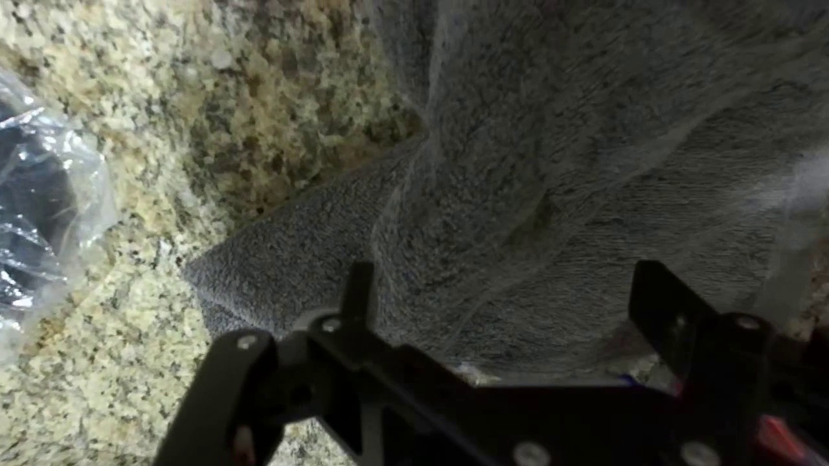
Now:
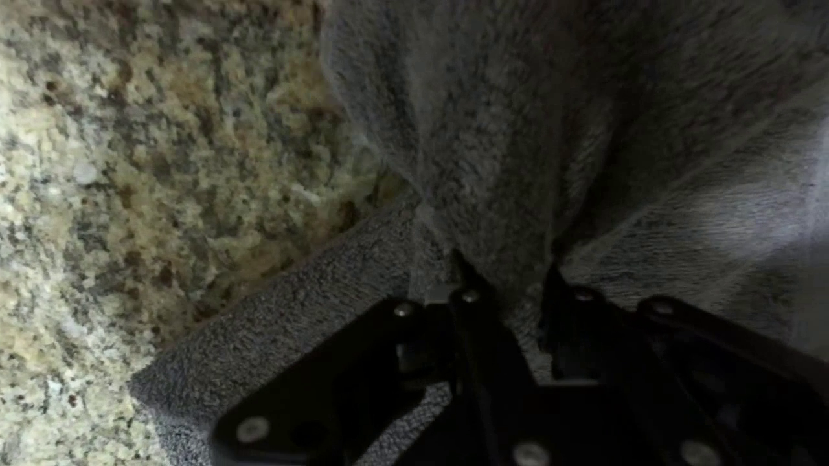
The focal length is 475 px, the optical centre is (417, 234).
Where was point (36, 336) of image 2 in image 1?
[156, 201]
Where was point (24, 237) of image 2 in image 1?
[159, 111]
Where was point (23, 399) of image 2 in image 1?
[137, 254]
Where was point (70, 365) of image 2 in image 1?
[181, 230]
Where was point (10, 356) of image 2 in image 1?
[131, 215]
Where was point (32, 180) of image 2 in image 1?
[174, 59]
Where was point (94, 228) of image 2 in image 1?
[221, 110]
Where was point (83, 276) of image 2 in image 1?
[205, 152]
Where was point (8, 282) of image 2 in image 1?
[138, 149]
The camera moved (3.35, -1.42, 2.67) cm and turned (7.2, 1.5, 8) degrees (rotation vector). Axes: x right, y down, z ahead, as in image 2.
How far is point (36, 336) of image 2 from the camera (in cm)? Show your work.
Match in image 1: (156, 201)
Lens distortion: small
Corrected for the turn = (156, 201) rotated by (-7.2, -1.5, -8) degrees = (141, 299)
Shift in x = 141 - 36 = 105 px
Pixels from centre = 141 - 417 = -276 px
Depth = (focal length * move right - pixels from centre * move ahead) / shift = (475 * 3.35 - (-276) * 2.67) / 105 = (1591.25 - (-736.92)) / 105 = 2328.17 / 105 = 22.2 cm
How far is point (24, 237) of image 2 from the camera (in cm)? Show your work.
Match in image 1: (159, 111)
Lens distortion: small
Corrected for the turn = (159, 111) rotated by (-7.2, -1.5, -8) degrees = (137, 209)
Shift in x = 137 - 24 = 113 px
Pixels from centre = 137 - 417 = -280 px
Depth = (focal length * move right - pixels from centre * move ahead) / shift = (475 * 3.35 - (-280) * 2.67) / 113 = (1591.25 - (-747.6)) / 113 = 2338.85 / 113 = 20.7 cm
